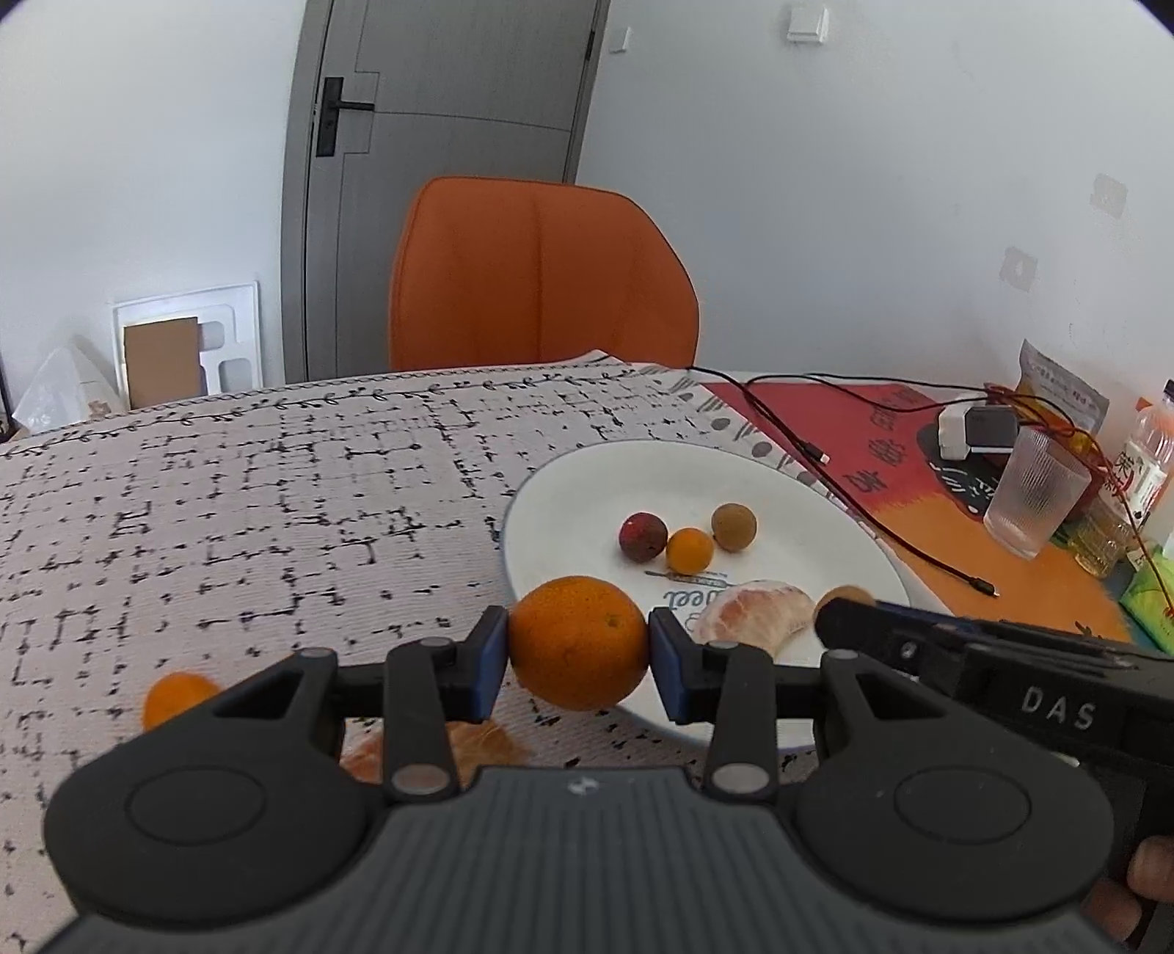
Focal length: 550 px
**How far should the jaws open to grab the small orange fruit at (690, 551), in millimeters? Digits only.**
25

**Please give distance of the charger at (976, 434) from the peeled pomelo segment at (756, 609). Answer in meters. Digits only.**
0.455

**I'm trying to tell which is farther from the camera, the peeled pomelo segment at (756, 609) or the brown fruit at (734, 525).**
brown fruit

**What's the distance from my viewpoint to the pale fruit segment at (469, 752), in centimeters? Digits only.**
16.9

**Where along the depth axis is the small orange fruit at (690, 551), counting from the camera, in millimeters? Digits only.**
271

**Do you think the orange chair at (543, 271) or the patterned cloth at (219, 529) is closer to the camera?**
patterned cloth

